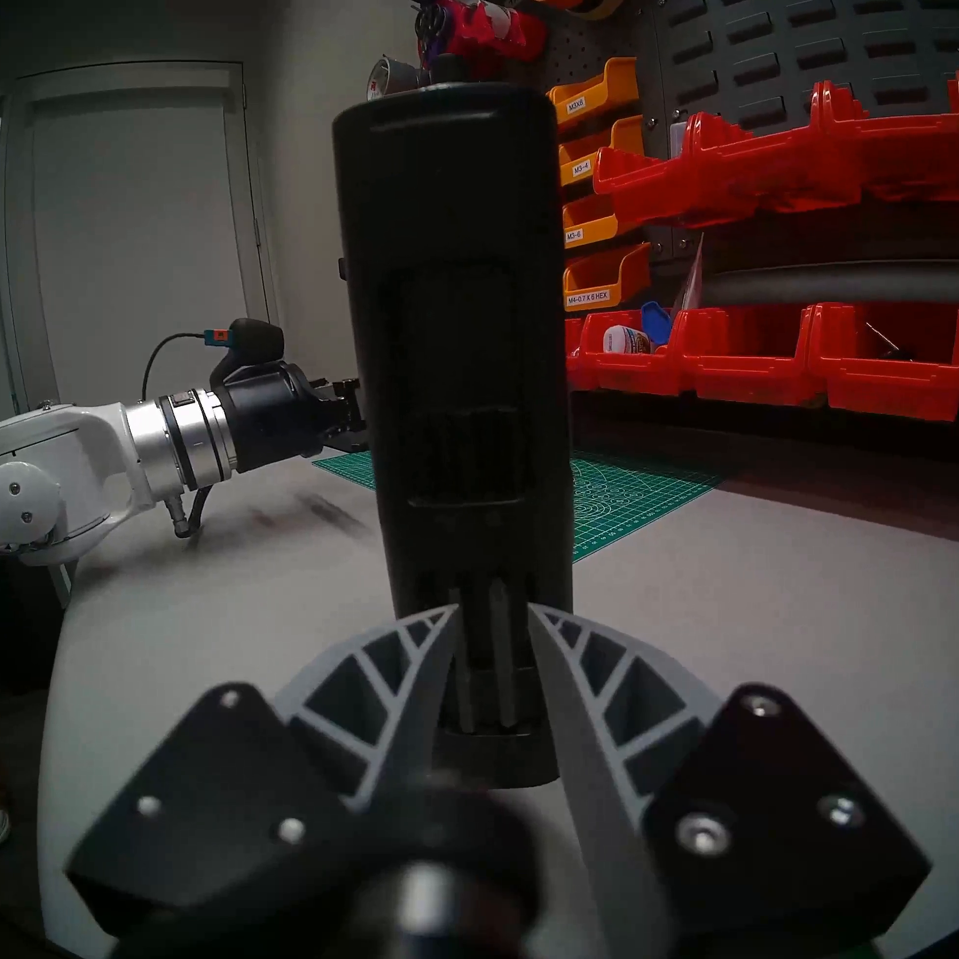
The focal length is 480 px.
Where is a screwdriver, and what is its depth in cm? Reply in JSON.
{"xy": [460, 337], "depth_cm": 10.8}
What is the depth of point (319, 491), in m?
0.502
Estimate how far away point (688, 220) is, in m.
0.457
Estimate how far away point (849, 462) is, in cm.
45.0
